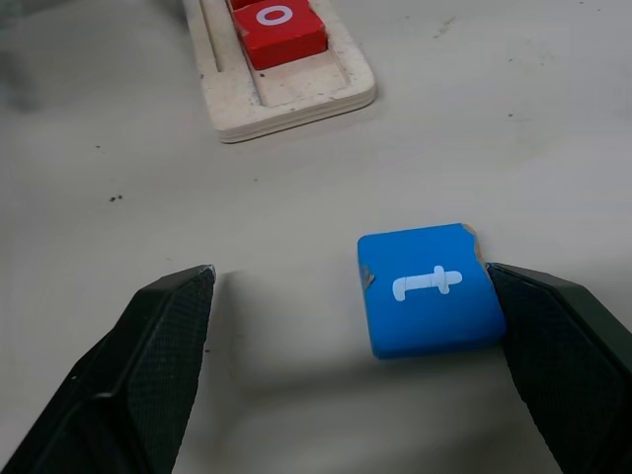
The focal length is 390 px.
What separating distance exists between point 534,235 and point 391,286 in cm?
4.7

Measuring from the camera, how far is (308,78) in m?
0.150

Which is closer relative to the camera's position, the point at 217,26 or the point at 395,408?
the point at 395,408

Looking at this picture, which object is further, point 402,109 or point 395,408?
point 402,109

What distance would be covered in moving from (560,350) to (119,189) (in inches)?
5.18

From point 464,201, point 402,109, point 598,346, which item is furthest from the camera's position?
point 402,109

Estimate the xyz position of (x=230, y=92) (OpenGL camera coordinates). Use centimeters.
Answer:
(-3.0, 5.4, -14.4)

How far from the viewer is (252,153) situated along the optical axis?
5.31 inches

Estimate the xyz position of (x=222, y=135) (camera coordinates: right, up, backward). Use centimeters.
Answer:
(-3.1, 3.5, -13.6)

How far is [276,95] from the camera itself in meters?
0.146

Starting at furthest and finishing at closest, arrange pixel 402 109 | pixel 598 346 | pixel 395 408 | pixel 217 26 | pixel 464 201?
pixel 217 26, pixel 402 109, pixel 464 201, pixel 395 408, pixel 598 346

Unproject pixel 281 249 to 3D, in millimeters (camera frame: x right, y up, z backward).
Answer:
(-9, -4, -113)

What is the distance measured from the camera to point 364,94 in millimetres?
138

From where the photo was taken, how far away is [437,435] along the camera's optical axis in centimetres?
8.4

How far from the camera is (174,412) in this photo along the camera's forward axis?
71mm

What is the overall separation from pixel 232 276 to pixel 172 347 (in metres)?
0.040

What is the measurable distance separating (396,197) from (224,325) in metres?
0.062

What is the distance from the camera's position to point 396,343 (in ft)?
0.284

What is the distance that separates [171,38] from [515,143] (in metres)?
0.153

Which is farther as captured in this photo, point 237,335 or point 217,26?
point 217,26

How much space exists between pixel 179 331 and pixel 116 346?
1.4 cm

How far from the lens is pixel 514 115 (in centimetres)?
13.1

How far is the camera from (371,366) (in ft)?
0.307
